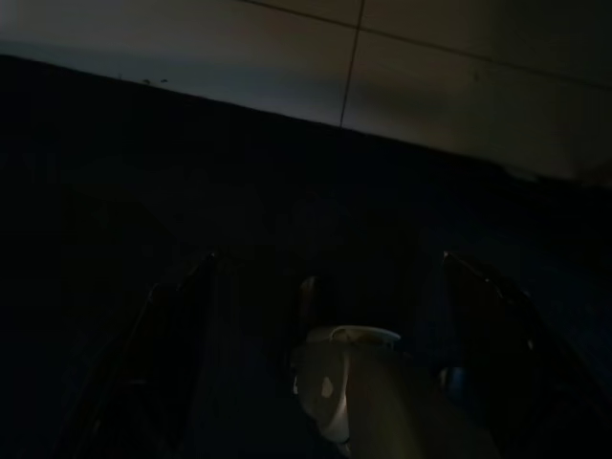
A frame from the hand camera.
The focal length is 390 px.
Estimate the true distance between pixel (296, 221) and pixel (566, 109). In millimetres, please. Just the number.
655

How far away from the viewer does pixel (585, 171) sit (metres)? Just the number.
0.830

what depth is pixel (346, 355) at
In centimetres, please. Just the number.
30.0

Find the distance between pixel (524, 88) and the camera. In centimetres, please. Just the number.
82.9

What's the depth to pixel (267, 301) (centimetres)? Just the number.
63.2

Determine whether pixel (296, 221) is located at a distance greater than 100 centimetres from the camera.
No.

